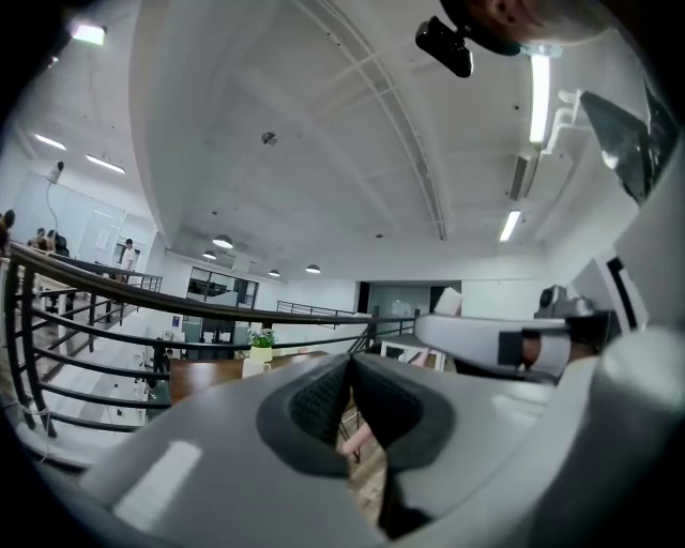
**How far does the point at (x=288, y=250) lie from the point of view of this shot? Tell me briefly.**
Approximately 6.89 m.

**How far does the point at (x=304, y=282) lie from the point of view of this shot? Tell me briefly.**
Approximately 6.85 m.

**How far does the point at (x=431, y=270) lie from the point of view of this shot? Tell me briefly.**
Approximately 4.70 m.

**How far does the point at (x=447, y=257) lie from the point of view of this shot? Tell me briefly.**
Approximately 4.48 m.

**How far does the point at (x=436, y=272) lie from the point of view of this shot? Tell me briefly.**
Approximately 4.61 m.

